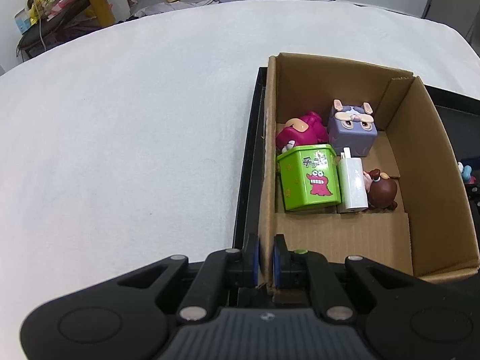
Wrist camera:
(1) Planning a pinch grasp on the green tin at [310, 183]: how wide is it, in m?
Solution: Approx. 0.049 m
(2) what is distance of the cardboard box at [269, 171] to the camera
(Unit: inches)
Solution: Approx. 6.0 in
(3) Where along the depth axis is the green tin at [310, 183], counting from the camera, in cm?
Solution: Approx. 20.0 cm
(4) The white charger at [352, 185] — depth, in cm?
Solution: Approx. 21.3 cm
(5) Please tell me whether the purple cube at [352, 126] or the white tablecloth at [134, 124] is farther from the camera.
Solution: The white tablecloth
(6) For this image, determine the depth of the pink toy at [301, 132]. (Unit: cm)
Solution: Approx. 23.5 cm
